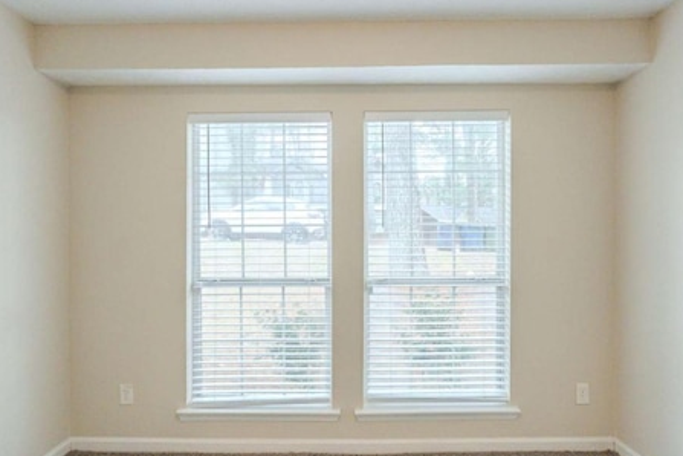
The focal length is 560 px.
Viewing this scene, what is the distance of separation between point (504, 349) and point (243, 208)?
1.89 metres

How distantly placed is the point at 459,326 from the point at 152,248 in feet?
6.62

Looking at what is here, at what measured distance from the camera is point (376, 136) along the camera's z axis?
358cm

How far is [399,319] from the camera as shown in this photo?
3570mm

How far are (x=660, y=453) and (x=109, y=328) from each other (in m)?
3.33

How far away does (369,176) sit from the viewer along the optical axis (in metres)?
3.57

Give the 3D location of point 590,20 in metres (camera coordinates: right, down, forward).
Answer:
(1.40, -1.16, 3.20)

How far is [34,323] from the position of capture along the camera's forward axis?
3215mm

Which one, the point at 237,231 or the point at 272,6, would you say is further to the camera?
the point at 237,231

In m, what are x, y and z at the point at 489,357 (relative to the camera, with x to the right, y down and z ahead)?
(0.95, 0.83, 3.57)

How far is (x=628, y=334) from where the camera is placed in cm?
339

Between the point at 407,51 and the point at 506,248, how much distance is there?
1366 millimetres

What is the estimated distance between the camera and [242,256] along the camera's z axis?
3.60 metres

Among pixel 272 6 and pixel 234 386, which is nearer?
pixel 272 6

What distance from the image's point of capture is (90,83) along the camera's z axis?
3481 mm

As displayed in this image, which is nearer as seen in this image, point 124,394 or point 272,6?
point 272,6

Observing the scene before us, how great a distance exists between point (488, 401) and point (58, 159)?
3081 millimetres

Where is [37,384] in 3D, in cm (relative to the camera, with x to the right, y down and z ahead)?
(-176, 91, 323)

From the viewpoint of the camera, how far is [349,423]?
353 centimetres

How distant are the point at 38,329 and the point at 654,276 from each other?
3.53m

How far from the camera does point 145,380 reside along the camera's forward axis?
3.56 m
